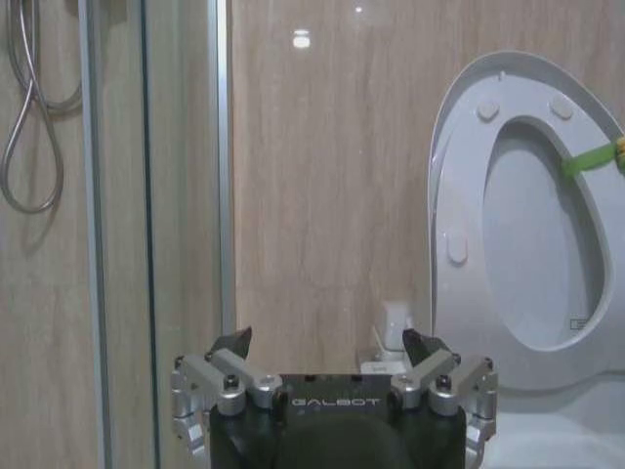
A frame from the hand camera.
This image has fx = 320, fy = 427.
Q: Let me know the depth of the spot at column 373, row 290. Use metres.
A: roughly 0.824 m
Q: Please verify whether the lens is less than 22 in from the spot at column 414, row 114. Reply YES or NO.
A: NO
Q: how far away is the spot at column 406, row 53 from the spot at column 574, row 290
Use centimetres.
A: roughly 54.9 cm
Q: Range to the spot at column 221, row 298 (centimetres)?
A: roughly 78.6 cm
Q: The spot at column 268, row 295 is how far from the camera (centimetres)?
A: roughly 81.2 cm
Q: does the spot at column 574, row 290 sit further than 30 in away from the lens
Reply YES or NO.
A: NO
